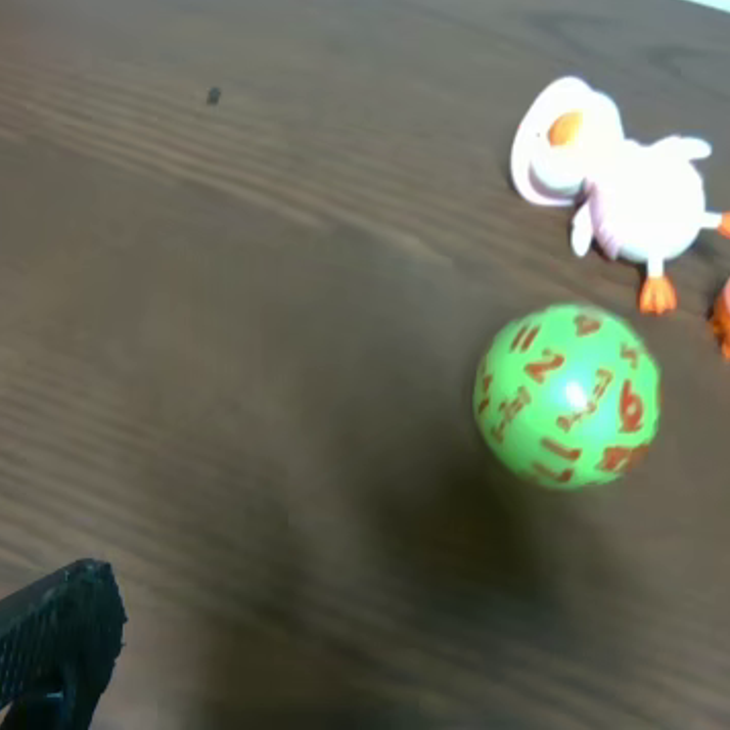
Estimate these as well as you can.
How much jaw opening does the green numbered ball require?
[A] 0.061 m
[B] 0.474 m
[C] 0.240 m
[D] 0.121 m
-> [A]
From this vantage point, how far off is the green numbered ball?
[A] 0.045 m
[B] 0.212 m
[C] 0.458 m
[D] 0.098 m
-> [B]
